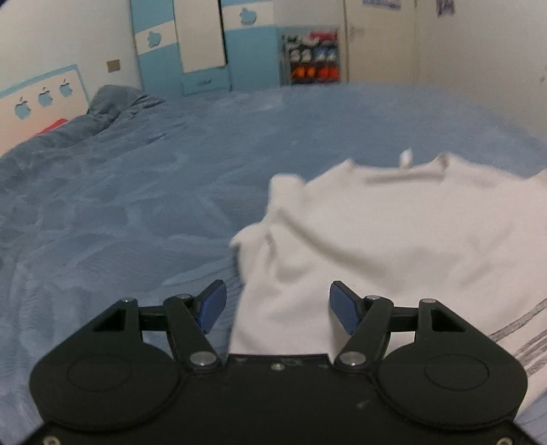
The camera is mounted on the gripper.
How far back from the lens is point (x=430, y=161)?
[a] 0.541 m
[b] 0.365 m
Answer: [b]
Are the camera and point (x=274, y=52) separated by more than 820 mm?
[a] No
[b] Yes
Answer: [b]
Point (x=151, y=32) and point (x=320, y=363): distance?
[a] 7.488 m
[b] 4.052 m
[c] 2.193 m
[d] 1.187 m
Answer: [c]
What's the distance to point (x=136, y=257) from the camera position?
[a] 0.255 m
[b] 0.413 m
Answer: [a]
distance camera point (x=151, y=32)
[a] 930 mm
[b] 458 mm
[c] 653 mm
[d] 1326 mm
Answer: [d]
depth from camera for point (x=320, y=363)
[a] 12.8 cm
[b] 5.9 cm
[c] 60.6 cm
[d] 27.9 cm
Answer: [b]
